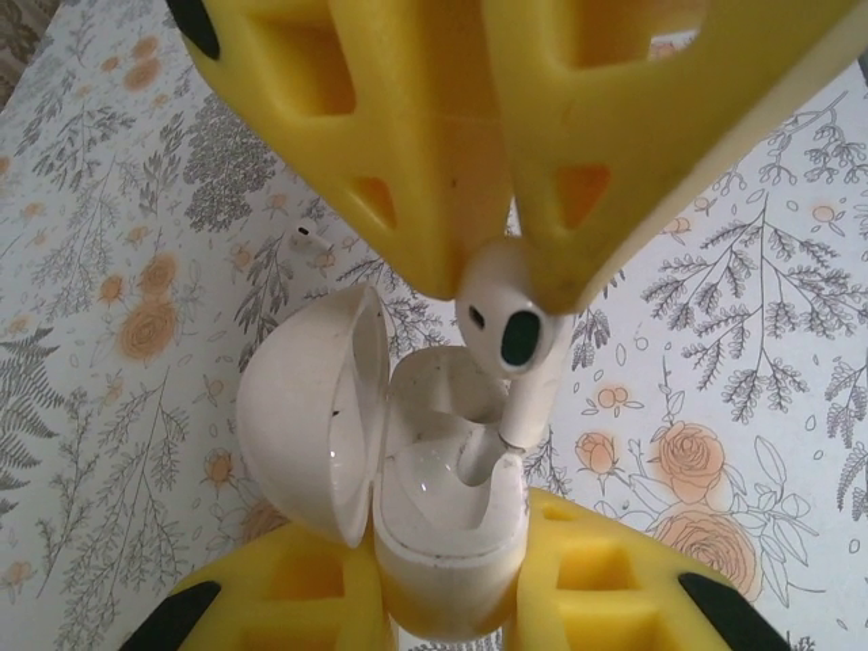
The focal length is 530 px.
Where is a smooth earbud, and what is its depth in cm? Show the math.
Location: (505, 319)
Endpoints: (475, 259), (535, 367)
Size in pixels = √((535 - 475)² + (367 - 259)²) = 124 px
Real size ≈ 1.3 cm
Depth = focal length · real size / size in pixels = 530 · 1.3 / 124 = 5.6 cm
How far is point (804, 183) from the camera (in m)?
0.265
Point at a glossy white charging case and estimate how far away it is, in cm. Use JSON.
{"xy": [446, 529], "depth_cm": 6.3}
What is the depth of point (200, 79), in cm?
45.4
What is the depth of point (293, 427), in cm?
6.1
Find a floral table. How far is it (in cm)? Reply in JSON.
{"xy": [109, 407], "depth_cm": 32.8}
